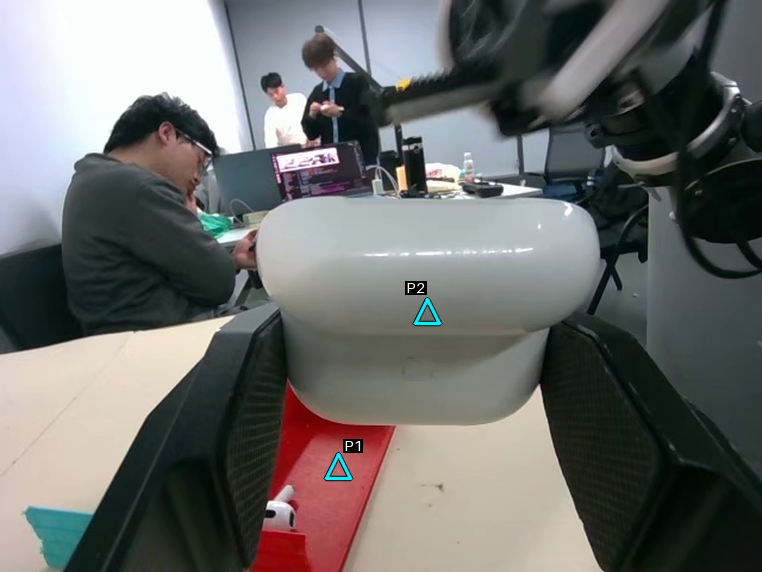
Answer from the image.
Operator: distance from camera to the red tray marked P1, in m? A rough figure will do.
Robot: 0.29
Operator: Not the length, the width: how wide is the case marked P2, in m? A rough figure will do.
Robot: 0.05
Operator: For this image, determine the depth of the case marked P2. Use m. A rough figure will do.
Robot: 0.08
